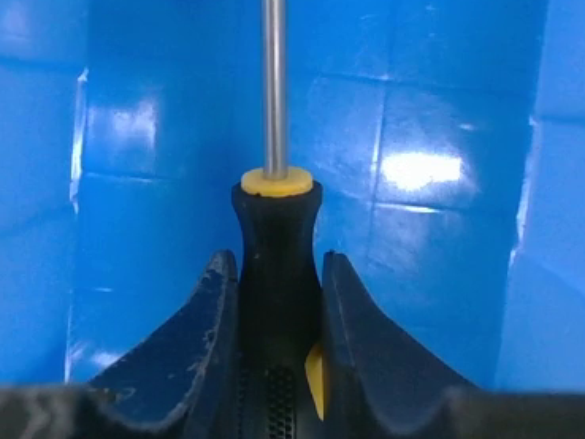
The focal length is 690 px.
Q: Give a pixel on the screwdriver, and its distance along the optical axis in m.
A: x=278, y=259, 0.13 meters
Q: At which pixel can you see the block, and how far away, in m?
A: not in view
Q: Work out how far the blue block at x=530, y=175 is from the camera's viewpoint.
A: not in this picture
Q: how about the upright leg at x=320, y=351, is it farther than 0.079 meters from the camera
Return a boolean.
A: upright leg not found
